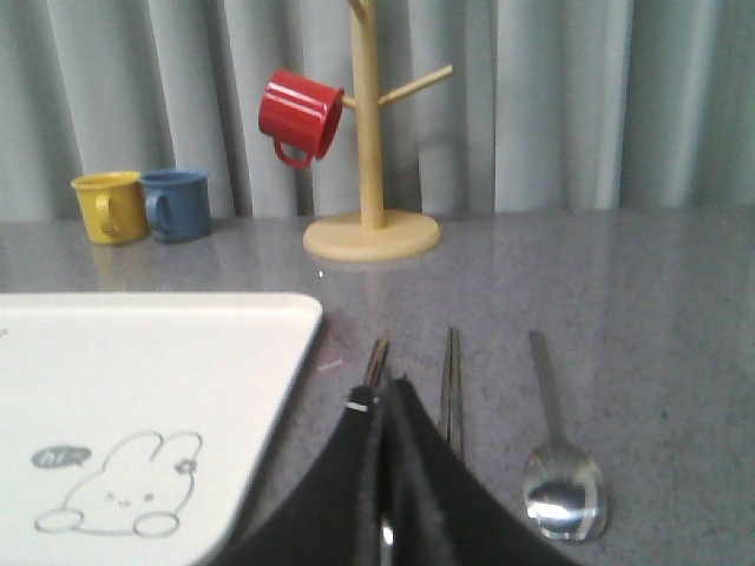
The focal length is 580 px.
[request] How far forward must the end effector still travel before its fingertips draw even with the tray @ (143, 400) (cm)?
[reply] 20.3 centimeters along the approach axis.
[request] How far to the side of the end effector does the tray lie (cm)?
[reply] Roughly 14.3 centimeters to the left.
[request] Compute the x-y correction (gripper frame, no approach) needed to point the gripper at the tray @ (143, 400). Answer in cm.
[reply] The gripper should go 14.3 centimeters to the left and 12.6 centimeters down.
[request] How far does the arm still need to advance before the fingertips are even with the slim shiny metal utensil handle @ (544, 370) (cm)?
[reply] 21.9 centimeters from the fingertips.
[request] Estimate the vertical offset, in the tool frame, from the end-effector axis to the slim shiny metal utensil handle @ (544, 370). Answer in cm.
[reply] Move the gripper 11.5 centimeters down.
